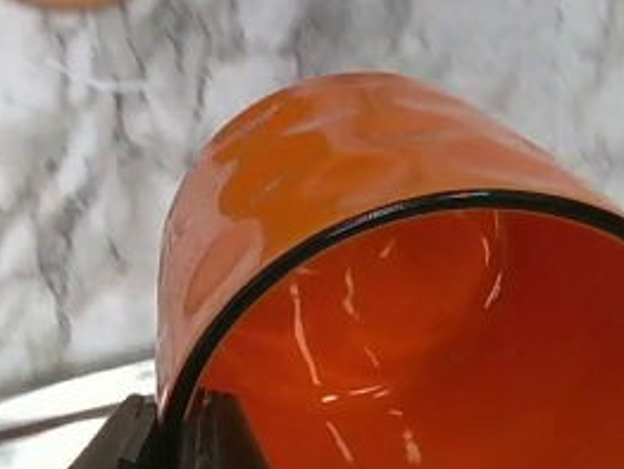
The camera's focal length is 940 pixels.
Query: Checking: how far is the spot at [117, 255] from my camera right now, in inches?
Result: 12.6 inches
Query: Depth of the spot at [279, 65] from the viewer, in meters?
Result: 0.313 meters
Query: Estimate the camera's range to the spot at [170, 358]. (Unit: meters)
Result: 0.139 meters
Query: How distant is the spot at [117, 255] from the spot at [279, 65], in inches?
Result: 3.3 inches
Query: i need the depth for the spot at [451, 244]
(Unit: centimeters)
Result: 19.8 centimeters
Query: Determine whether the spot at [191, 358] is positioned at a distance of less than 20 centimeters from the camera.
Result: yes
